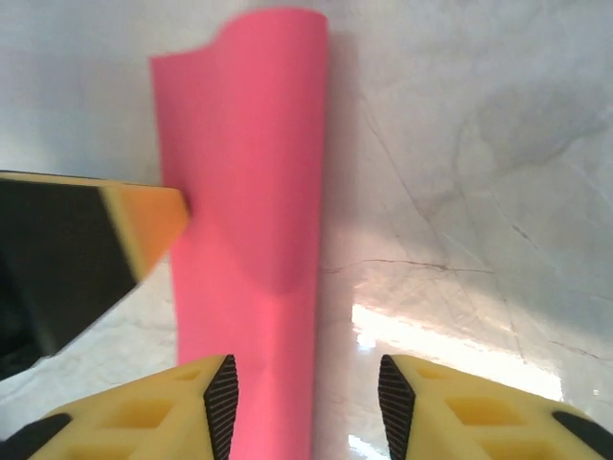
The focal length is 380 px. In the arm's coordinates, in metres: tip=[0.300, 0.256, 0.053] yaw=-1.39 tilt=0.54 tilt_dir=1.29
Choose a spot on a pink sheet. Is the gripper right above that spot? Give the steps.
Pink sheet: pixel (239, 101)
Spot straight below the gripper: (367, 306)
Error right in the picture ≈ -0.036 m
Error up in the picture ≈ 0.069 m
Picture right, in the arm's axes = (cos(yaw), sin(yaw)) = (cos(-1.39), sin(-1.39)) = (0.180, -0.984)
Picture up, in the arm's axes = (-sin(yaw), cos(yaw)) = (0.984, 0.180)
Move = error right × picture right + error up × picture up = -0.036 × (0.180, -0.984) + 0.069 × (0.984, 0.180) = (0.061, 0.048) m
Goal = tip + move = (0.300, 0.256) + (0.061, 0.048) = (0.361, 0.304) m
Distance to move = √(0.061² + 0.048²) = 0.078 m
Lined up (within 0.02 m)? 0.078 ≥ 0.02, so no
